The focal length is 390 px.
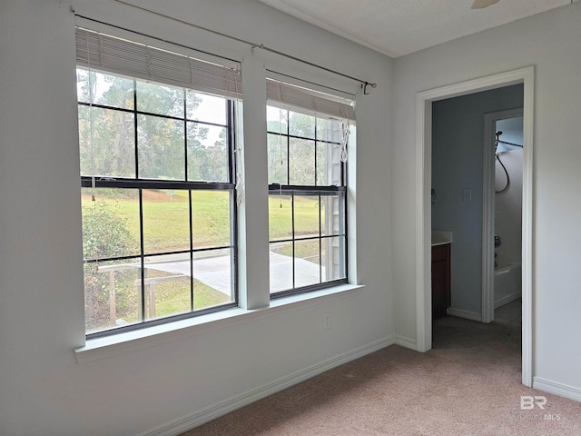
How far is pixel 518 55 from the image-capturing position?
2668mm

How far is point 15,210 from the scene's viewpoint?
1.62 metres

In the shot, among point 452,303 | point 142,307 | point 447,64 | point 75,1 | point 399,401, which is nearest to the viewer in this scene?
point 75,1

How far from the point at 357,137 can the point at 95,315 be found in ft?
7.12

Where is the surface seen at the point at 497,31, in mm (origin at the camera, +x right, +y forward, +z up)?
(1459, 2768, 1318)

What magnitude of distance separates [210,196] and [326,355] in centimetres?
146

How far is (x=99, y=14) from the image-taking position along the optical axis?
181cm

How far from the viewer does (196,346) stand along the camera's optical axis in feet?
7.05

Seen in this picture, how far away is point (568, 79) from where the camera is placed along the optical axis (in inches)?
96.7

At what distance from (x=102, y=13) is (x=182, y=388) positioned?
75.1 inches

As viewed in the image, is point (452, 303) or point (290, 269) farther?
point (452, 303)

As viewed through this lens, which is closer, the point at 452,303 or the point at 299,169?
the point at 299,169

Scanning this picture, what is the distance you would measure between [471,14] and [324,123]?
1183 millimetres

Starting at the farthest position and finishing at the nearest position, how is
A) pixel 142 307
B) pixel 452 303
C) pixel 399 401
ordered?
pixel 452 303
pixel 399 401
pixel 142 307

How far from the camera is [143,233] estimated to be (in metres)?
2.05

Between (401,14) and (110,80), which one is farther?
(401,14)

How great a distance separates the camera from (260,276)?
8.07ft

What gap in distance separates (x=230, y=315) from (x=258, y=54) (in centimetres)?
158

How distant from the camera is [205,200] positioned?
2.29 meters

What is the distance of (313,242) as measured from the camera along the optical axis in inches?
114

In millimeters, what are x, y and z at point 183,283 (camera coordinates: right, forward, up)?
(-605, 2223, -374)

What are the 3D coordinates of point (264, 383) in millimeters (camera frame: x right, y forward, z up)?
(-163, 2473, -1046)

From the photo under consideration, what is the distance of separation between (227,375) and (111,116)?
155 cm
